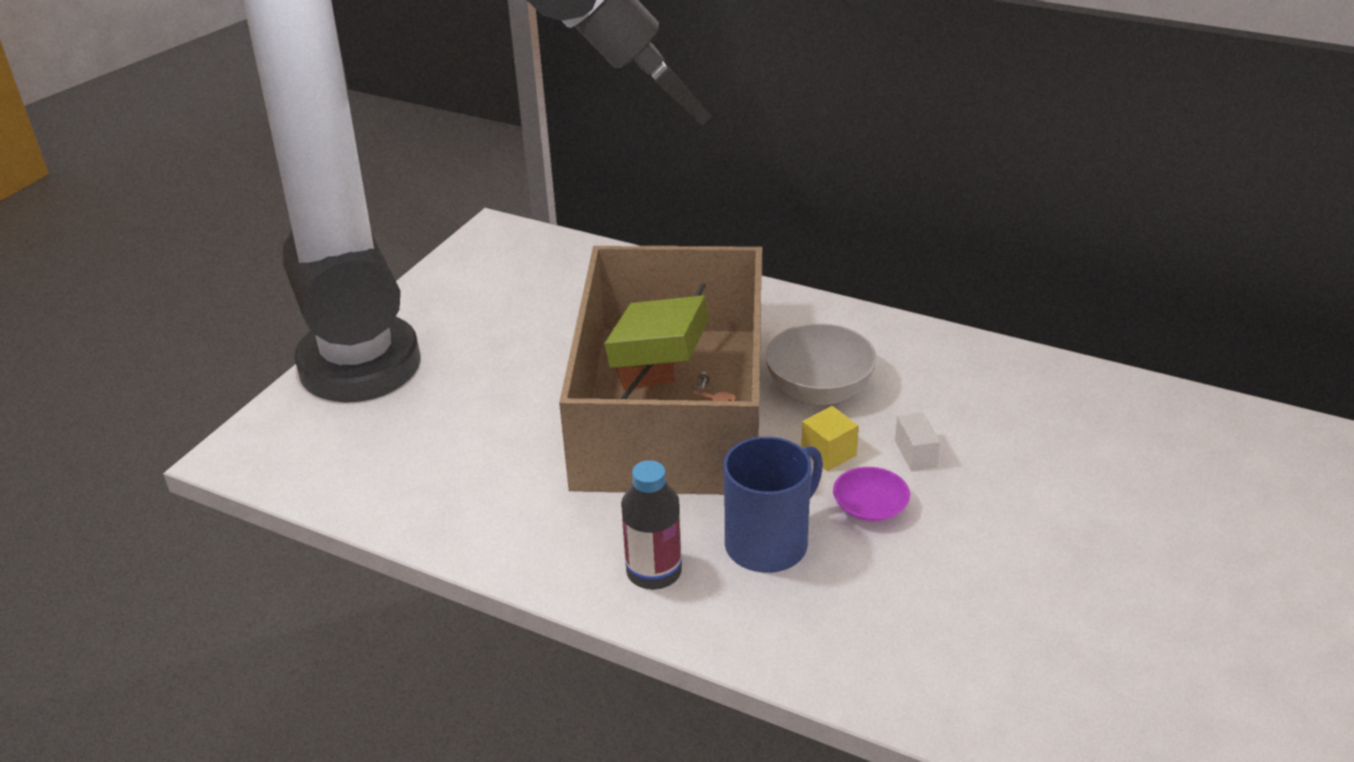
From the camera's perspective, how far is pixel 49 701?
89.59 inches

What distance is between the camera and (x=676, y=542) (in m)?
1.234

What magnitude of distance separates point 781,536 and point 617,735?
106.5 cm

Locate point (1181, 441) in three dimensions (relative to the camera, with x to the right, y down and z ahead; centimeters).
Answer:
(54.8, 6.6, 140.6)

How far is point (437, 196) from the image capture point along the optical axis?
367.5 cm

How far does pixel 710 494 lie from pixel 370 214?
2.486m

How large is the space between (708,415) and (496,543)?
251 mm

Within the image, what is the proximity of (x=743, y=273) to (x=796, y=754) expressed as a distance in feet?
3.181

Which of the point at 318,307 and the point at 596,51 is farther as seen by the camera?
the point at 596,51

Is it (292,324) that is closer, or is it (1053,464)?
(1053,464)

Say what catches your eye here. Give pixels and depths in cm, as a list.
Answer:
- bottle (651, 528): 120.5 cm
- block (917, 441): 136.3 cm

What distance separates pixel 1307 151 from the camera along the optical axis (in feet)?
4.855

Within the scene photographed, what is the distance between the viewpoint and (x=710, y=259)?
1.528 meters

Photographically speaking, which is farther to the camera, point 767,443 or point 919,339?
point 919,339

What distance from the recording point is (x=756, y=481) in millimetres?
1301

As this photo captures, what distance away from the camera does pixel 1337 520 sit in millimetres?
1303

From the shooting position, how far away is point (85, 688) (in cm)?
229.7

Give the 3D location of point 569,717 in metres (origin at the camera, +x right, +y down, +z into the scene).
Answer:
(-0.185, 0.576, 2.217)
